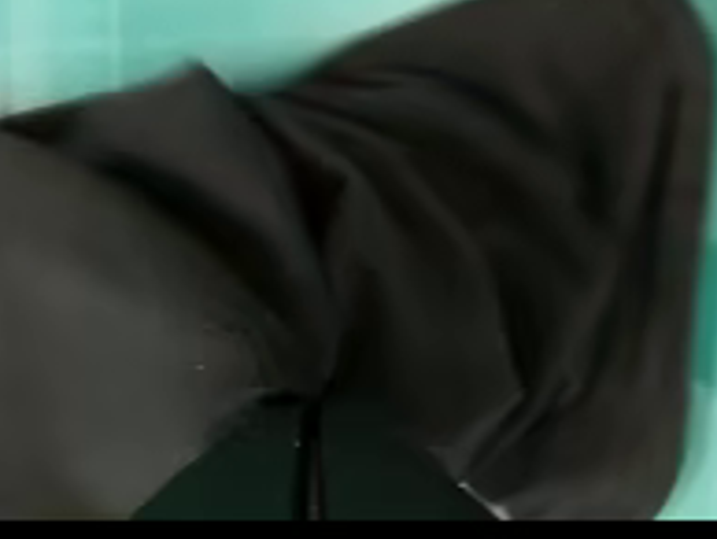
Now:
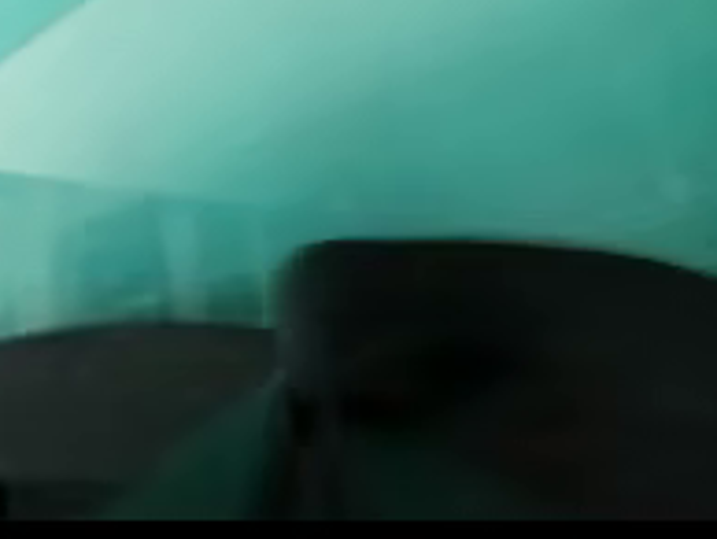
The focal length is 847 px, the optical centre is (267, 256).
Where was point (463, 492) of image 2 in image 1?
on the gripper
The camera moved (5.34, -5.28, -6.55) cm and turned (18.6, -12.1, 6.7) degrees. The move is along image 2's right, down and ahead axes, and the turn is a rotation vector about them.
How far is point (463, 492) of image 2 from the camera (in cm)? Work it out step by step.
Match in image 1: it moves with the camera, so can't triangulate
Estimated depth ≈ 11.2 cm
